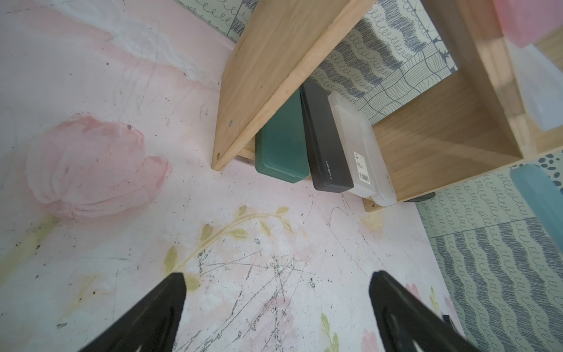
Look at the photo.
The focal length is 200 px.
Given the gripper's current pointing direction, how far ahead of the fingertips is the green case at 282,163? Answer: 0.152 m.
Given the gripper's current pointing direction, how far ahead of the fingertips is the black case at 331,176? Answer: 0.189 m.
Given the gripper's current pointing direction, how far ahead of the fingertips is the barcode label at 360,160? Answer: 0.272 m.
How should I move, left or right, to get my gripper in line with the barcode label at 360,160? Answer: Right.
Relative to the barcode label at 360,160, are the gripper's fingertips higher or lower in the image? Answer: Lower.
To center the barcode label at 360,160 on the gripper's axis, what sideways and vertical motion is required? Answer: Right: 0.153 m / down: 0.061 m.
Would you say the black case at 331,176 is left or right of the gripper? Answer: Right.
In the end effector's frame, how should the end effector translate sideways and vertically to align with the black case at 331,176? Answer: Right: 0.077 m / down: 0.047 m.
